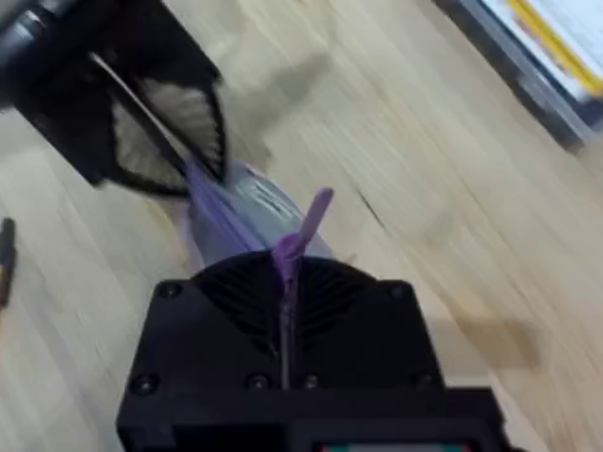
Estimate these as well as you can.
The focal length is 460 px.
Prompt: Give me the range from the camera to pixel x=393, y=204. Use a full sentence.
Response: From where the picture was taken, pixel x=393, y=204 is about 33.4cm away.

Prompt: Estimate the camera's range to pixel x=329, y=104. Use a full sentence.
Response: The distance between the lens and pixel x=329, y=104 is 34.9cm.

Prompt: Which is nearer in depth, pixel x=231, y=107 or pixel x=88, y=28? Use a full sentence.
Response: When pixel x=231, y=107 and pixel x=88, y=28 are compared by distance to the camera, the closer is pixel x=88, y=28.

